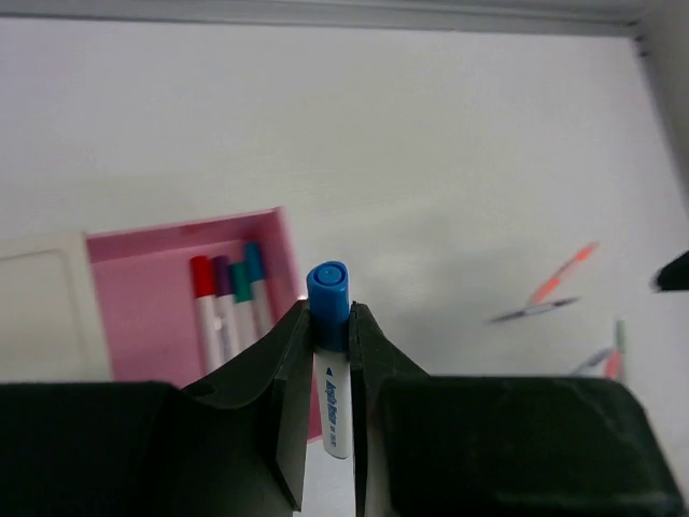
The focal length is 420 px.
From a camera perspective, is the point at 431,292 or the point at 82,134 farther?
the point at 431,292

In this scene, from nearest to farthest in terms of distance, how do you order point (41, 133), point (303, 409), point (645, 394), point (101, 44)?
point (303, 409) → point (41, 133) → point (101, 44) → point (645, 394)

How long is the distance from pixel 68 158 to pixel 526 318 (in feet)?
1.692

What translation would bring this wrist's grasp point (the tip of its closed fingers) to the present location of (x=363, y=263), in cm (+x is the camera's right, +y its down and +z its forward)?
(2.2, -1.4, 30.3)

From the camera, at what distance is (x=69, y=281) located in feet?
0.716

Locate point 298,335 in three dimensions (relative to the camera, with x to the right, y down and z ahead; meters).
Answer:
(-0.013, 0.020, 0.109)

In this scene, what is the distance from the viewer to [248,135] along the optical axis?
1.423 ft

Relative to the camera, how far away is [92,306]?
8.65 inches

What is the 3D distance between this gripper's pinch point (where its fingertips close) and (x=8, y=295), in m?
0.173

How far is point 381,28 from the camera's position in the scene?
522mm

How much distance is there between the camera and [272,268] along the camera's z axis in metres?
0.307

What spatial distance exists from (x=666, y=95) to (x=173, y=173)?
0.802 meters

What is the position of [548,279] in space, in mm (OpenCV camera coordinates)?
(257, 27, 540)

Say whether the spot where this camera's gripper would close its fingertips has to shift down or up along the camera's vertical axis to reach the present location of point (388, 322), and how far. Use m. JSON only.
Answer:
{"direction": "down", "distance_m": 0.049}

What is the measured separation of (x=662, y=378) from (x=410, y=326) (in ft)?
1.314

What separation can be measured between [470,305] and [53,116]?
460 mm

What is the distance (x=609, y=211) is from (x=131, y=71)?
632mm

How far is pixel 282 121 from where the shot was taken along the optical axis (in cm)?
45.1

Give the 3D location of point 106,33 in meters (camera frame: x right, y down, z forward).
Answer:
(-0.234, -0.216, 0.402)

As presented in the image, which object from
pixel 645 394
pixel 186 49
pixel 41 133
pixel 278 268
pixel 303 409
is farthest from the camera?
pixel 645 394

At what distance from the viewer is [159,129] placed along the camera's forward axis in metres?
0.403

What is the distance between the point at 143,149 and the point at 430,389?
428 mm

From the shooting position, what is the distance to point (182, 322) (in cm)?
30.1

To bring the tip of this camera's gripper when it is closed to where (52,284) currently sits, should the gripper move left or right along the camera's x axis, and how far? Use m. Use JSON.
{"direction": "left", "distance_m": 0.146}

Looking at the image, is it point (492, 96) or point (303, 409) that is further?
point (492, 96)

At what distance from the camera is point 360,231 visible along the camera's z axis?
1.504 feet

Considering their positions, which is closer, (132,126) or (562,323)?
(132,126)
